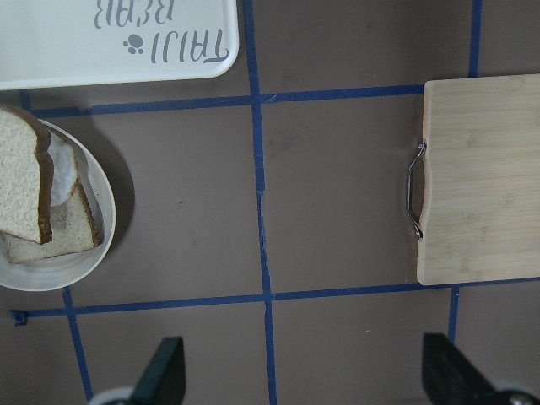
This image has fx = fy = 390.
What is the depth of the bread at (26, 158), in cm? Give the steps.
Physical span ≈ 13.1 cm
Edges: (26, 239), (27, 112)
Apparent span = √((27 − 26)² + (239 − 112)²) = 127 px
Distance from the camera = focal length × physical span ÷ apparent span = 390 × 13.1 ÷ 127 = 40.2 cm
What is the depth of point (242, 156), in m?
0.44
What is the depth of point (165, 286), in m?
0.48
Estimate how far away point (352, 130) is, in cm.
43.5
